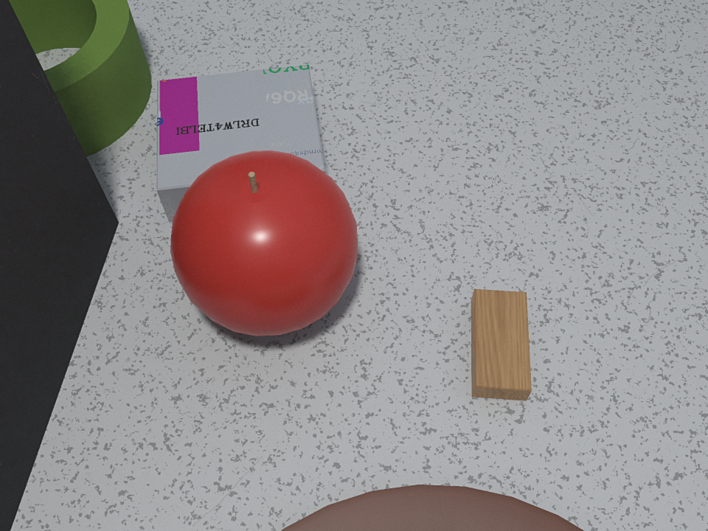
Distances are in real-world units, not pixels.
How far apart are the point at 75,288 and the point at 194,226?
79 mm

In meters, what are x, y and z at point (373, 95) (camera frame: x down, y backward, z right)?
(-0.097, -0.412, 0.011)

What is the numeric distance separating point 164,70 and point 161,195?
11.3cm

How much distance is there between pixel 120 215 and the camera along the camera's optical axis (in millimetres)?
369

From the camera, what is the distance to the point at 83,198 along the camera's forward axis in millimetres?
325

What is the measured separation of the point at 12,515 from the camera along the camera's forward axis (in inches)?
11.34

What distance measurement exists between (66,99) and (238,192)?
132 millimetres

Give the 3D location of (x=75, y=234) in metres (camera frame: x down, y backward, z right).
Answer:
(-0.014, -0.320, -0.123)

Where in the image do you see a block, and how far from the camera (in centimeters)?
(500, 345), 31.5 centimeters

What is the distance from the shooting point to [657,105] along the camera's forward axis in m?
0.41

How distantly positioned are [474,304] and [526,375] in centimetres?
4.0

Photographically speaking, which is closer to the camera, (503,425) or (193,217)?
(193,217)

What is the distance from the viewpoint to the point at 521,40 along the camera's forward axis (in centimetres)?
43.4

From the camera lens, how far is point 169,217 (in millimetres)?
363

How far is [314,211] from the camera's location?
285 mm

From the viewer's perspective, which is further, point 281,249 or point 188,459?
point 188,459

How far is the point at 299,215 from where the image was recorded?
0.923ft

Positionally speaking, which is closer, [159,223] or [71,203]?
[71,203]
